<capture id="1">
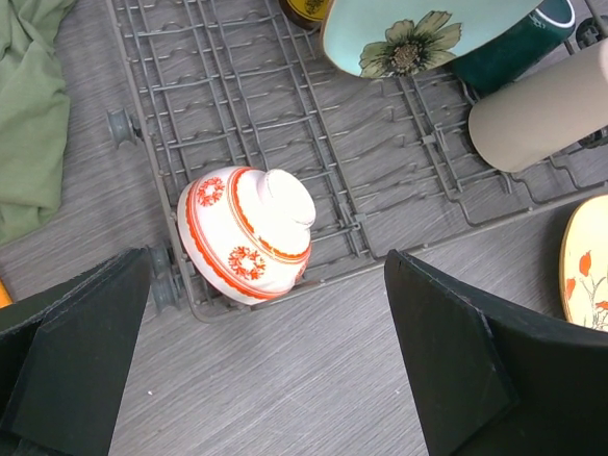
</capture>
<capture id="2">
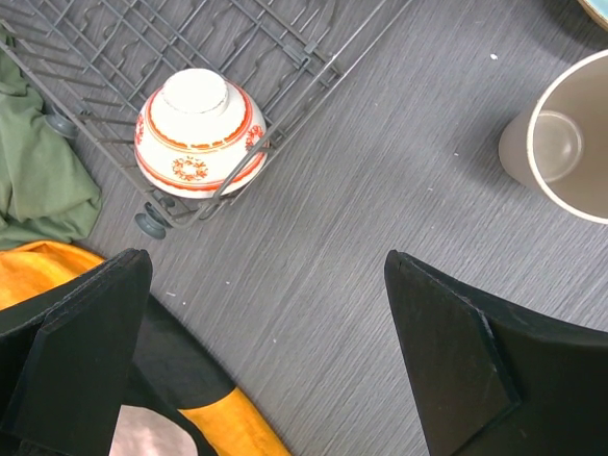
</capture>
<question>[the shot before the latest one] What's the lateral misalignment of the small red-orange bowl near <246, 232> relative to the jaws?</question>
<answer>1.5 centimetres left.</answer>
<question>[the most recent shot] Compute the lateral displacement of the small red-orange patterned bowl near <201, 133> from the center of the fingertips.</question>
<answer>5.0 centimetres left.</answer>
